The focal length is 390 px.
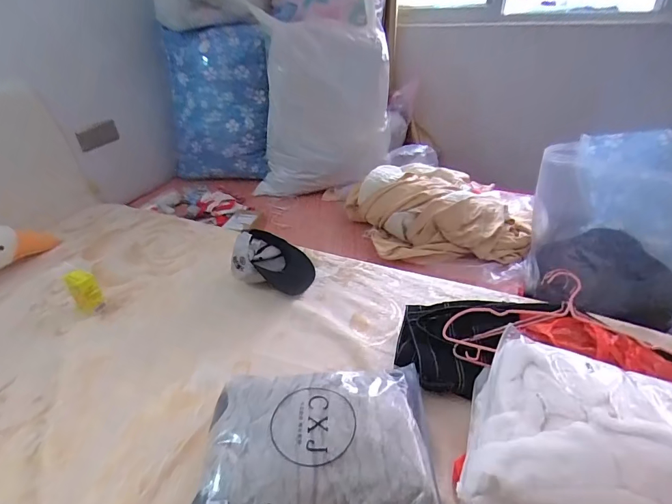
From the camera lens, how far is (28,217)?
4.816 feet

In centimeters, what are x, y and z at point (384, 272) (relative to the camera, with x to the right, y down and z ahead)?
(13.4, 5.8, 109.9)

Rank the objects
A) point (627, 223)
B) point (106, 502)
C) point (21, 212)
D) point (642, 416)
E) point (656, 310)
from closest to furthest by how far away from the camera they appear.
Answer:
point (642, 416) → point (106, 502) → point (656, 310) → point (627, 223) → point (21, 212)

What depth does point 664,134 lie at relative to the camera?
118.6 centimetres

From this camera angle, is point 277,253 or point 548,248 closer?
point 277,253

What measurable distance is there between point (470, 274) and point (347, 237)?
1.497ft

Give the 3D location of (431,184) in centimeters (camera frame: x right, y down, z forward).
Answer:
(34.9, -24.7, 143.3)

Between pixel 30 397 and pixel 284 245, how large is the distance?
25.88 inches

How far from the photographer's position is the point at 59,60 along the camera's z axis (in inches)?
59.16

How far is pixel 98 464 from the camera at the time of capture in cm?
69.4

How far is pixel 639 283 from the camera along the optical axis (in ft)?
3.293

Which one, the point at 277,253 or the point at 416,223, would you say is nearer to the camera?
the point at 277,253

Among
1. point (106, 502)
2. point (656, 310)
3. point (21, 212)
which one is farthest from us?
point (21, 212)

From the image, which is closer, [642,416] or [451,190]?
[642,416]

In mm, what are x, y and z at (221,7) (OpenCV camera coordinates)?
(-364, -779, 1254)

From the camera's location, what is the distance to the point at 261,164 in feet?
5.965

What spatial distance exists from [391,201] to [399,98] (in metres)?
0.904

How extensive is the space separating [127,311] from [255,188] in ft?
3.205

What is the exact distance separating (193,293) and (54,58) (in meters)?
1.204

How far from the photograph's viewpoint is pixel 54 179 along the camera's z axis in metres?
1.449

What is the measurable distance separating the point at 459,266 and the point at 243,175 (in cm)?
112.4

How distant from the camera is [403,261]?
4.310ft

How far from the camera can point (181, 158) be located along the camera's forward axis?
1.876 meters
